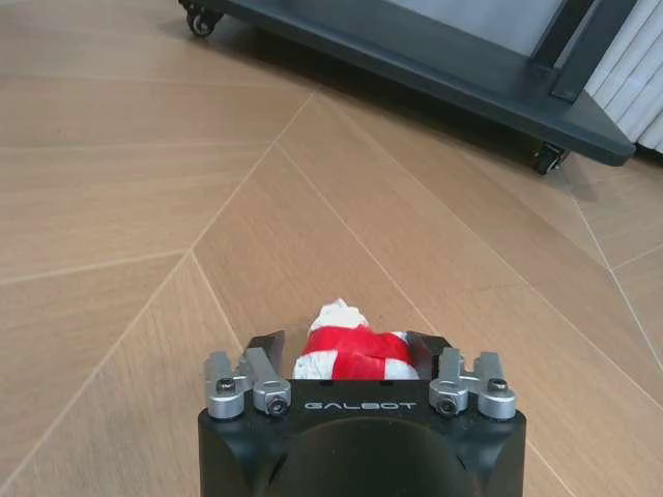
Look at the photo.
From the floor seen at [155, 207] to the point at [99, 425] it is 16.3 cm.
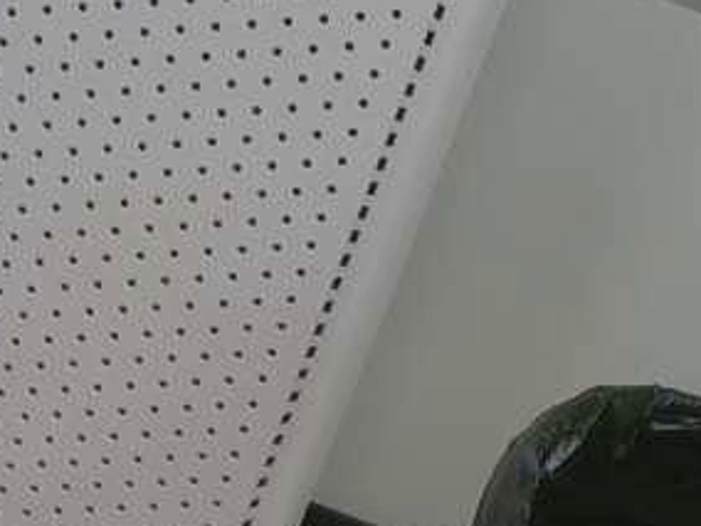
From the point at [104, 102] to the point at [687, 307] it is 68.9 cm.
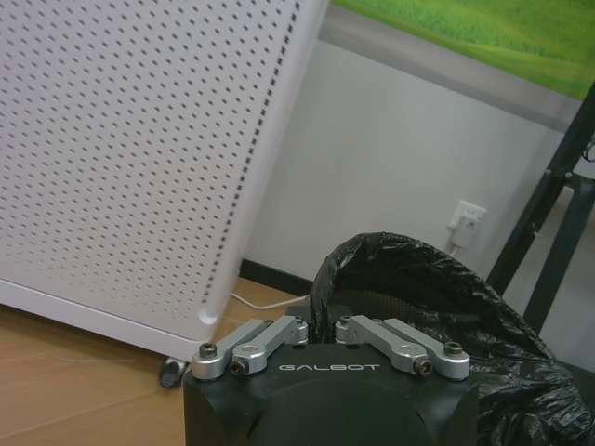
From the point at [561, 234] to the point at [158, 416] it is 86.8 cm.
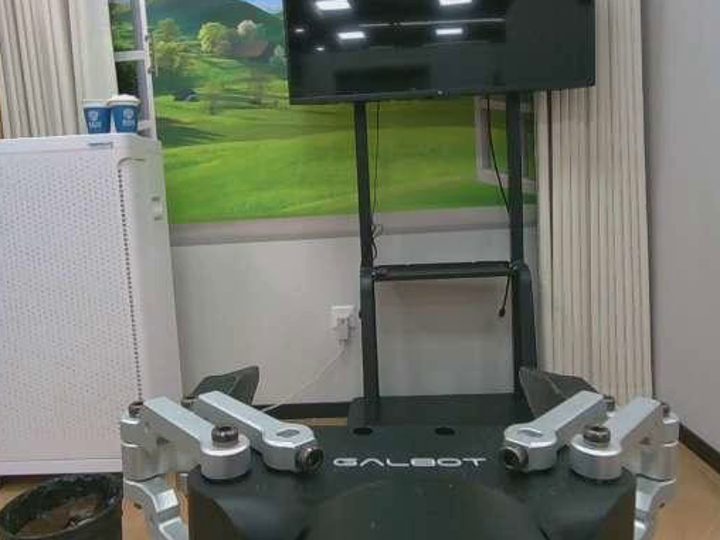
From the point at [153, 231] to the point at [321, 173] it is 63.5 cm.
